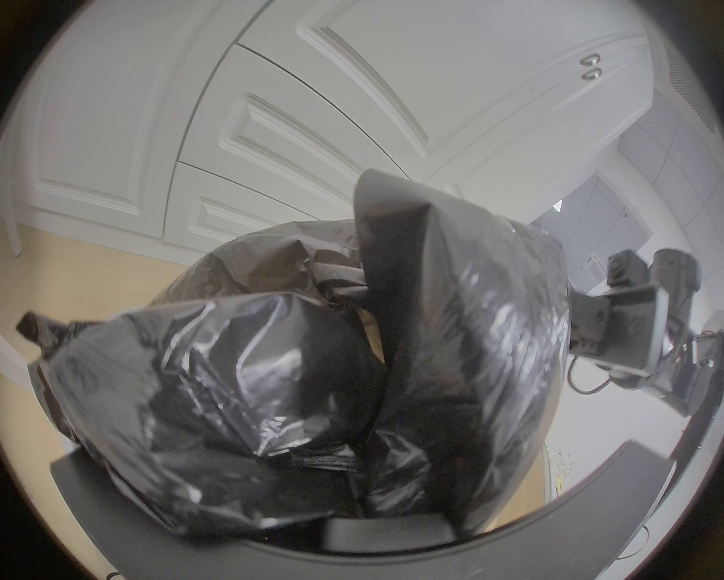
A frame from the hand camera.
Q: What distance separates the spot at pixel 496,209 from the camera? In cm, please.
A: approx. 50.7 cm
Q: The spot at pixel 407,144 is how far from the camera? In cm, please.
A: approx. 28.6 cm
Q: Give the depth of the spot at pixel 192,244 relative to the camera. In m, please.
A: approx. 0.320 m
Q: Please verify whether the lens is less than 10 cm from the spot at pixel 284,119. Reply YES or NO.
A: NO
